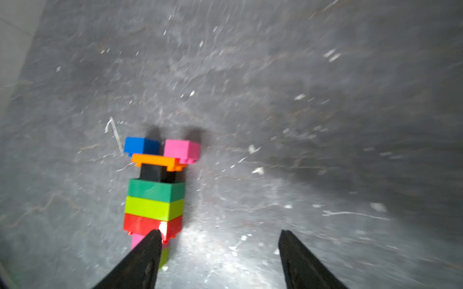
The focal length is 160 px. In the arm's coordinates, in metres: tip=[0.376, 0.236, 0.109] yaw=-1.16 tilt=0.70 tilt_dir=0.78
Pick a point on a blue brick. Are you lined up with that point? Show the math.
Blue brick: pixel (137, 145)
Going straight down, the gripper lands at: (249, 208)
Error right in the picture ≈ -0.137 m
Error up in the picture ≈ 0.069 m
Picture right, in the arm's axes = (cos(yaw), sin(yaw)) = (cos(-1.16), sin(-1.16)) = (0.399, -0.917)
Picture up, in the arm's axes = (-sin(yaw), cos(yaw)) = (0.917, 0.399)
Move = error right × picture right + error up × picture up = -0.137 × (0.399, -0.917) + 0.069 × (0.917, 0.399) = (0.009, 0.153) m
Goal = tip + move = (0.376, 0.236) + (0.009, 0.153) = (0.385, 0.389) m
Distance to move = √(0.009² + 0.153²) = 0.153 m
Lined up (within 0.02 m)? 0.153 ≥ 0.02, so no
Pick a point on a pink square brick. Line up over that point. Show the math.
Pink square brick: pixel (184, 149)
Going straight down, the gripper lands at: (249, 208)
Error right in the picture ≈ -0.069 m
Error up in the picture ≈ 0.061 m
Picture right, in the arm's axes = (cos(yaw), sin(yaw)) = (cos(-1.16), sin(-1.16)) = (0.399, -0.917)
Picture up, in the arm's axes = (-sin(yaw), cos(yaw)) = (0.917, 0.399)
Move = error right × picture right + error up × picture up = -0.069 × (0.399, -0.917) + 0.061 × (0.917, 0.399) = (0.028, 0.088) m
Goal = tip + move = (0.376, 0.236) + (0.028, 0.088) = (0.404, 0.324) m
Distance to move = √(0.028² + 0.088²) = 0.092 m
Lined up before moving (within 0.02 m)? 0.092 ≥ 0.02, so no
